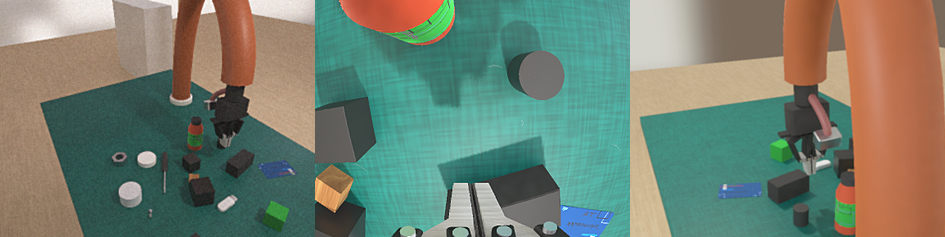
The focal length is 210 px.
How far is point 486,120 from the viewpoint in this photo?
0.491ft

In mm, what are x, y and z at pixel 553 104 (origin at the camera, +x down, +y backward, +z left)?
(-11, -149, -60)

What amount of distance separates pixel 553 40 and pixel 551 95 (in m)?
0.049

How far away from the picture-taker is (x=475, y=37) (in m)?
0.135

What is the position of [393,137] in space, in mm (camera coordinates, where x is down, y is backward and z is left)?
(14, -150, 58)

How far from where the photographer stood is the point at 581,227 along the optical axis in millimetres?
180

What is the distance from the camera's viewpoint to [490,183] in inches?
6.08

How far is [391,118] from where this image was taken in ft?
0.480

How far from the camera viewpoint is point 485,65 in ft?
0.461

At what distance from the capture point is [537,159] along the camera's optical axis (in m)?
0.159

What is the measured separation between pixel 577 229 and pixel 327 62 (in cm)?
27.6

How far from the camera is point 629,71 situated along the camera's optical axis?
5.68 inches

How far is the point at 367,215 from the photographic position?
16.7 cm

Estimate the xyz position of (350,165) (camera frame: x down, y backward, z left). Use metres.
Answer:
(0.038, -0.154, 0.102)
